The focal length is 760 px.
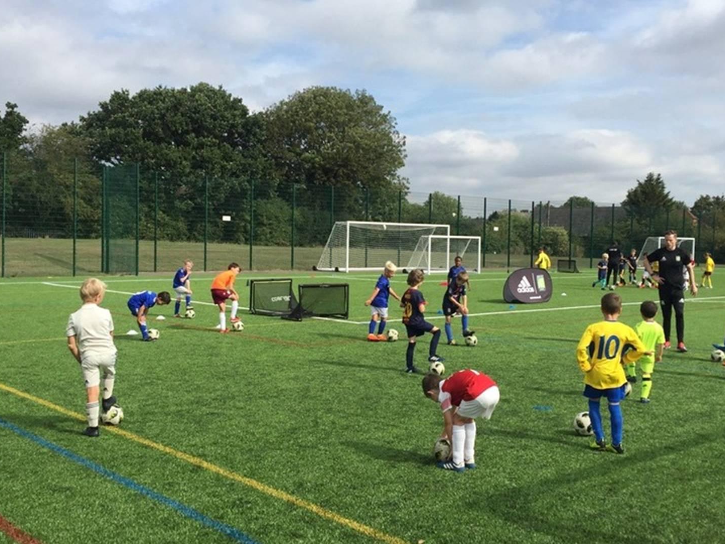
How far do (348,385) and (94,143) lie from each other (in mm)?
63892

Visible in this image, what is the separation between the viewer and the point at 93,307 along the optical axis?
7.46 metres

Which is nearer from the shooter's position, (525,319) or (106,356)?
(106,356)

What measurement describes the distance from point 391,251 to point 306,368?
112 ft

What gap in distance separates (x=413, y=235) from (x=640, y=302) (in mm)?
21926

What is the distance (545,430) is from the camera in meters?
7.59

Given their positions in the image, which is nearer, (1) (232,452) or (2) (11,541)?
(2) (11,541)

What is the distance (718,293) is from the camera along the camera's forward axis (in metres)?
29.6

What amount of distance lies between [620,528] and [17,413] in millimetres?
6202

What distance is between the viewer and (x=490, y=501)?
552cm

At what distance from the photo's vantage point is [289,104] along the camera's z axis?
70622 millimetres

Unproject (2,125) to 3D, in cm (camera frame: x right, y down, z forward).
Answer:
(-3084, -1260, 6689)

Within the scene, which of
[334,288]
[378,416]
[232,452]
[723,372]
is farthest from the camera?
[334,288]

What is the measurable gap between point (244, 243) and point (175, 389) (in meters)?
32.2

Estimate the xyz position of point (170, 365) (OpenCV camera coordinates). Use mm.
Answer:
(-2797, 1365, 11286)

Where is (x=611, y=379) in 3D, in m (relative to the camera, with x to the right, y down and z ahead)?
(2.22, 0.95, 6.69)

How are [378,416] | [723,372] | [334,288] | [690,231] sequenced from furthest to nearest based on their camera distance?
[690,231] → [334,288] → [723,372] → [378,416]

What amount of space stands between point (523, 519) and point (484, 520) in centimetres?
26

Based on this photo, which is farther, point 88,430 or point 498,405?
point 498,405

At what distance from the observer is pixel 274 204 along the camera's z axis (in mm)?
42606

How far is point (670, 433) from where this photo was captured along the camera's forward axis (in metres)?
7.48

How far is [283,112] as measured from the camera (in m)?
70.6

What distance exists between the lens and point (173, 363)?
37.4 feet
